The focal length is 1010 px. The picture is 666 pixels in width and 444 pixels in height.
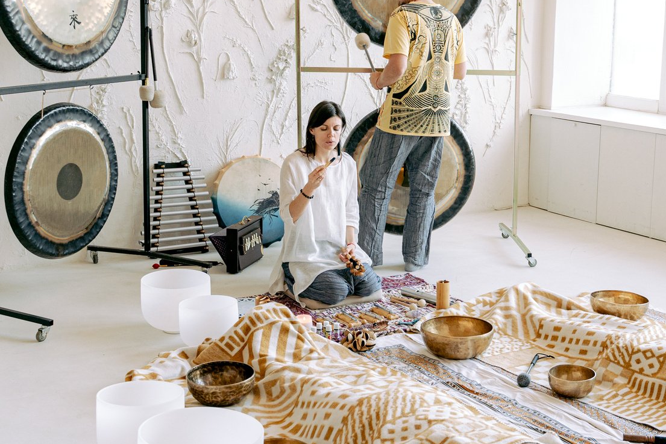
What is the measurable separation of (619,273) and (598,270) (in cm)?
10

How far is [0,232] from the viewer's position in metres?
4.55

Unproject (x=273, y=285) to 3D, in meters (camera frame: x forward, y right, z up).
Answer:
(4.11, -0.24, -0.26)

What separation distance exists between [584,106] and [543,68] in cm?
35

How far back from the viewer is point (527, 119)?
5.97 m

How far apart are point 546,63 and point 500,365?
3.02m

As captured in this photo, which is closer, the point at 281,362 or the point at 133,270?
the point at 281,362

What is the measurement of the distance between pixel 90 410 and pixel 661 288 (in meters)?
2.50

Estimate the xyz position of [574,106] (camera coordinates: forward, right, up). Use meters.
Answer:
(5.96, 1.43, 0.69)

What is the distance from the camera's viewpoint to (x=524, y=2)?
5750 mm

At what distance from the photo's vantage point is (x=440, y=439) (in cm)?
231

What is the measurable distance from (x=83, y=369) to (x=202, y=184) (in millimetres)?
1772

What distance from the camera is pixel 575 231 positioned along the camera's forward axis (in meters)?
5.39

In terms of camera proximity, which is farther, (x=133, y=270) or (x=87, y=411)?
(x=133, y=270)

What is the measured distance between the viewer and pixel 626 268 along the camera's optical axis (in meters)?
4.62

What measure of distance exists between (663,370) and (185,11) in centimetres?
286

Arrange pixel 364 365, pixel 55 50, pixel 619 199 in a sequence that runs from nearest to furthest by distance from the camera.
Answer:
1. pixel 364 365
2. pixel 55 50
3. pixel 619 199

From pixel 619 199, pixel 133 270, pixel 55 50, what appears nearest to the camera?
pixel 55 50

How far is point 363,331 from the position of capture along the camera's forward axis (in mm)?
3422

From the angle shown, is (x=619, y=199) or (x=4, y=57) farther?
(x=619, y=199)

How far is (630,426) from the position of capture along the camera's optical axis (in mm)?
2848

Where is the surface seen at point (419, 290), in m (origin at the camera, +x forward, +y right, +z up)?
(4.18, 0.36, -0.29)

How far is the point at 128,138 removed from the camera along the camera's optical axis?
15.7 feet
